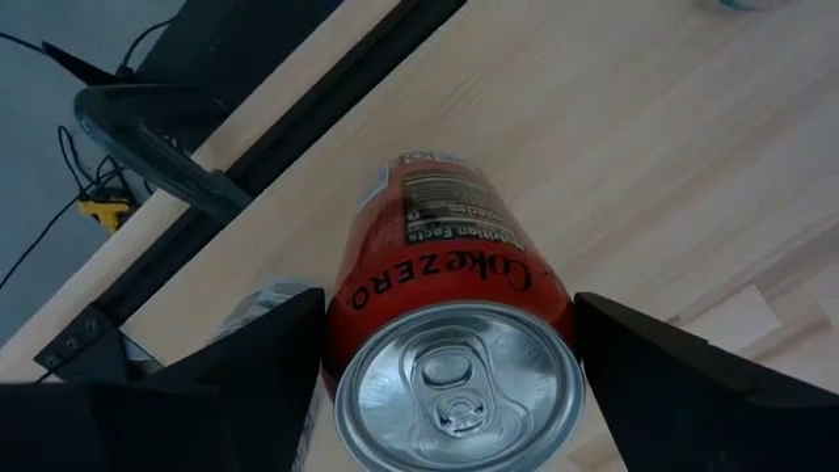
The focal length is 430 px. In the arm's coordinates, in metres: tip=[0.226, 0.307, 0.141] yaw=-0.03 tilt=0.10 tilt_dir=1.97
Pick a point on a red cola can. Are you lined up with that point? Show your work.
Red cola can: at (451, 274)
Going straight down, the gripper lands at: (461, 314)
Gap right in the picture: about -0.002 m
Gap up in the picture: about 0.016 m
Picture right, in the arm's axes = (cos(yaw), sin(yaw)) = (cos(-0.03), sin(-0.03)) = (1.000, -0.030)
Picture up, in the arm's axes = (-sin(yaw), cos(yaw)) = (0.030, 1.000)
Move = gap right * picture right + gap up * picture up = -0.002 * (1.000, -0.030) + 0.016 * (0.030, 1.000) = (-0.002, 0.016) m
Goal = tip + move = (0.226, 0.307) + (-0.002, 0.016) = (0.224, 0.323) m
Distance to move = sqrt((-0.002)^2 + 0.016^2) = 0.016 m
Lined up (within 0.02 m)? 0.016 < 0.02, so yes
